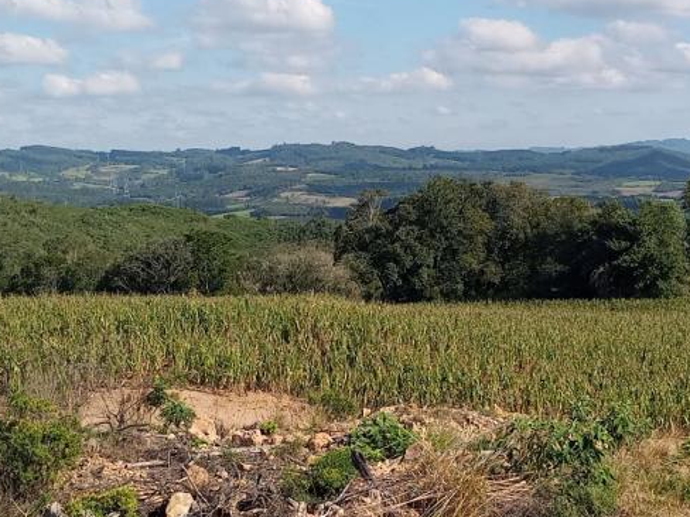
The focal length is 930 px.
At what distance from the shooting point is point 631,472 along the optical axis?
1037 cm

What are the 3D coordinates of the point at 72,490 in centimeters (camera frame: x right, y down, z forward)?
(-243, 209, 887)

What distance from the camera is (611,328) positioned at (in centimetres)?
2632

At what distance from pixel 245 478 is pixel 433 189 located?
42.9 meters

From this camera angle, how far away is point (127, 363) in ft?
59.3

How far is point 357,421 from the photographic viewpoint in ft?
42.6

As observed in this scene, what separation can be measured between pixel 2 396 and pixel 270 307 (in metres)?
9.43

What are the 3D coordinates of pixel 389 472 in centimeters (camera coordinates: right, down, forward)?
(46, 204, 906)

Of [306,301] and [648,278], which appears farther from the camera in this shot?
[648,278]

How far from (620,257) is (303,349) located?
86.5 feet

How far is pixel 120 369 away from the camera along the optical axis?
1734 cm

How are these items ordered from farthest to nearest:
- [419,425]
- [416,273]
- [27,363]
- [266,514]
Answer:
[416,273] > [27,363] > [419,425] > [266,514]

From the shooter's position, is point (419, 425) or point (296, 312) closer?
point (419, 425)

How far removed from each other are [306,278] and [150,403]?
33377 mm

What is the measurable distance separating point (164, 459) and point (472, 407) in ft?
24.5

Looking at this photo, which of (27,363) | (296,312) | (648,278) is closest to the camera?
(27,363)

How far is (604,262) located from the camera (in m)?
44.5

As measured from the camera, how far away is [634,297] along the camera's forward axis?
137 feet

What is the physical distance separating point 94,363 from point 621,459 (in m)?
8.95

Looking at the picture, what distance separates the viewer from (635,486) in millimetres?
9546

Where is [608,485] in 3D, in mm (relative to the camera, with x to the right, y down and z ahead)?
(2525, 2151, 8798)

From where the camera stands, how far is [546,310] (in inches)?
1454

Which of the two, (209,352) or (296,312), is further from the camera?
(296,312)
